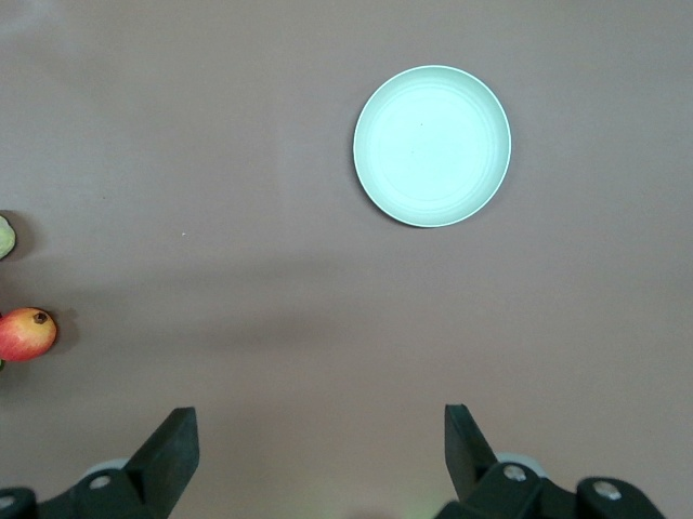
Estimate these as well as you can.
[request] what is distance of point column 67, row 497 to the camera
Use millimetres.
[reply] Close to 101 mm.
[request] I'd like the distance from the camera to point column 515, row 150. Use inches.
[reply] That's 24.2 in.
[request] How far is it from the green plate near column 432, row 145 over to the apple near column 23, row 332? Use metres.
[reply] Roughly 0.647 m in a straight line.
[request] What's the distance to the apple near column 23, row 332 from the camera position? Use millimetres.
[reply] About 593 mm from the camera.
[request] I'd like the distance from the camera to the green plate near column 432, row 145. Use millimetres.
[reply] 611 mm, roughly.
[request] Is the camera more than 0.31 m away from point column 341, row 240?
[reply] yes
